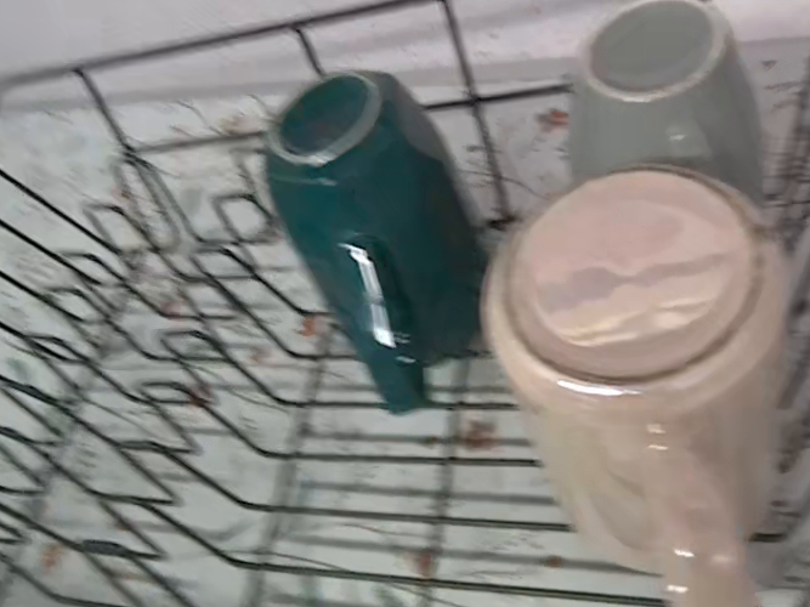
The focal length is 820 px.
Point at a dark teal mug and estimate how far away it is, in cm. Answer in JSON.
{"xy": [358, 164], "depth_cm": 31.2}
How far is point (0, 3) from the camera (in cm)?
64.1
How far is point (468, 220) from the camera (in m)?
0.357
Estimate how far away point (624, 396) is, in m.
0.212
